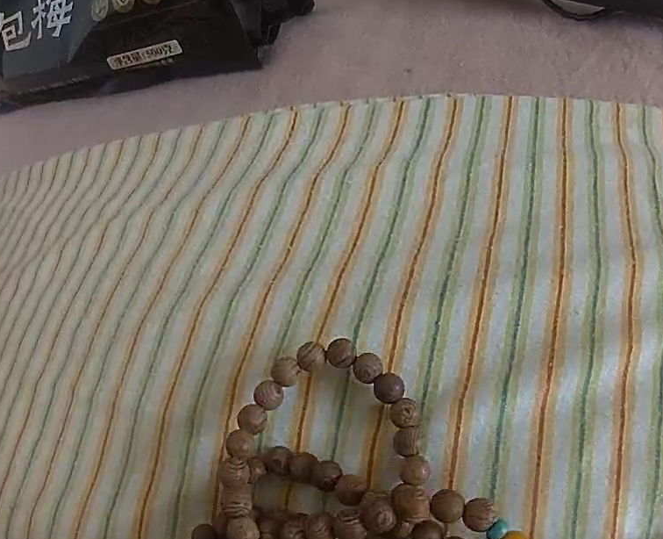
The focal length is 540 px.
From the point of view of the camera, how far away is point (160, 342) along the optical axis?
14.7cm

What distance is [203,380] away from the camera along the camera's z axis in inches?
5.34

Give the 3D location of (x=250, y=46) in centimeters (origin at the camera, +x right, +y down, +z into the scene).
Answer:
(-4.0, -10.2, 23.0)

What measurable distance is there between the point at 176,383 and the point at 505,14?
0.210 meters

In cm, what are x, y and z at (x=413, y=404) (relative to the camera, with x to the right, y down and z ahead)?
(1.8, 3.0, 11.5)

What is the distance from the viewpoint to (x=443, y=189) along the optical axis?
0.156 m

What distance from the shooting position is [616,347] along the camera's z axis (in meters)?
0.113

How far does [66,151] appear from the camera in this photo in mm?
243

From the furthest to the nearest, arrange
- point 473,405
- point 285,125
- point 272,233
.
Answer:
point 285,125
point 272,233
point 473,405

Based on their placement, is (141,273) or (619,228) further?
(141,273)

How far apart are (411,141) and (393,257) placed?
0.159 feet

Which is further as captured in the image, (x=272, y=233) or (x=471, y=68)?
(x=471, y=68)

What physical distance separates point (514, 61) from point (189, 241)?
141mm

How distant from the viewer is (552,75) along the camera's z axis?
19.0 centimetres

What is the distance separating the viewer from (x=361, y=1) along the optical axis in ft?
0.856

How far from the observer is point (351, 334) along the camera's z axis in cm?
13.2

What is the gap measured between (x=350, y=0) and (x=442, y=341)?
0.705 feet

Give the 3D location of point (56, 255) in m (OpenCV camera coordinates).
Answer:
(-0.105, -0.011, 0.187)

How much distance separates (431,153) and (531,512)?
0.111 m

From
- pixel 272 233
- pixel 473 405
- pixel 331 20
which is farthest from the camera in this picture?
pixel 331 20

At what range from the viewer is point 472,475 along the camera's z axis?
10.5 centimetres

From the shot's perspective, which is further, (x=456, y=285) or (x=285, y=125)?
(x=285, y=125)

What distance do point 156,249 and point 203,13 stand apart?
116 mm
